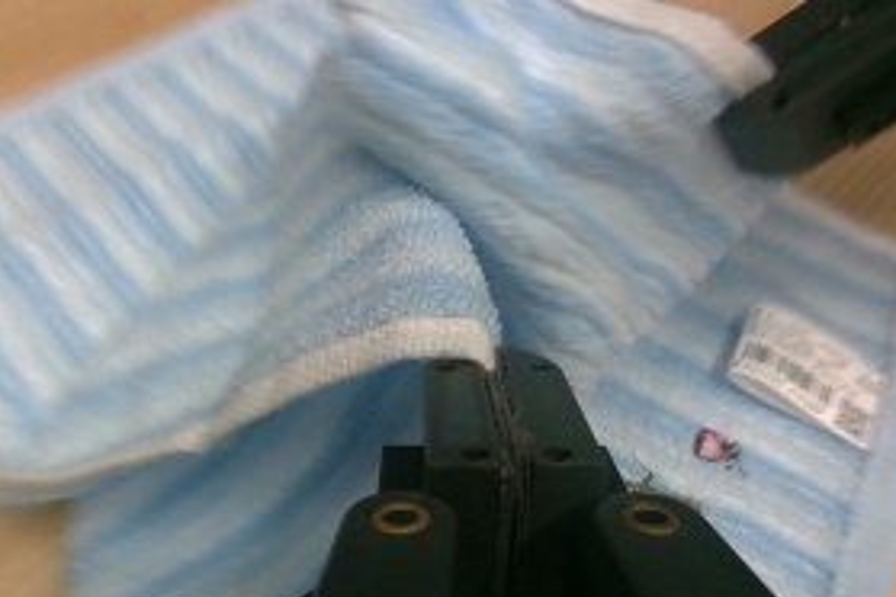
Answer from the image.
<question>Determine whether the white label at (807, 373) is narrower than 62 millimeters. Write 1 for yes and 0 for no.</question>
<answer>1</answer>
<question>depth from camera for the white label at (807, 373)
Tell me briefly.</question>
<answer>Close to 188 millimeters.</answer>
